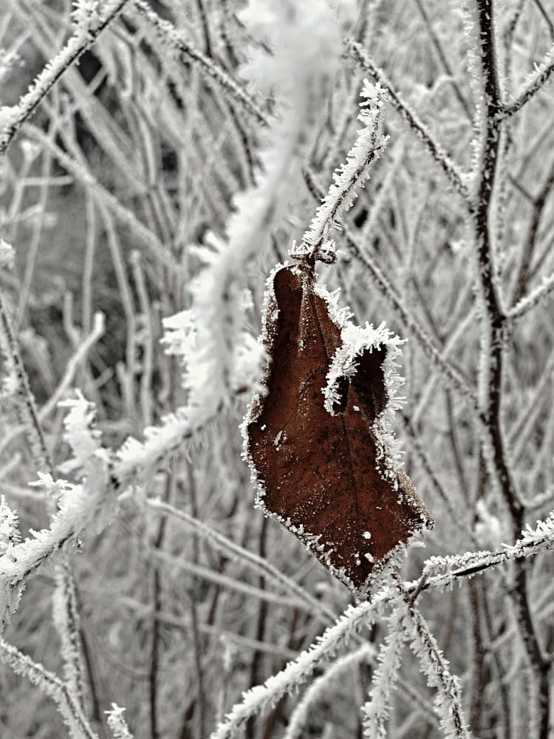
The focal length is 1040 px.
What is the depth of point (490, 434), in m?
0.281
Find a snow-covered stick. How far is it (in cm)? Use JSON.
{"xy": [405, 314], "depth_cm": 27.7}
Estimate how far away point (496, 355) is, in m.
0.273
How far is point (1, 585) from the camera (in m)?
0.179
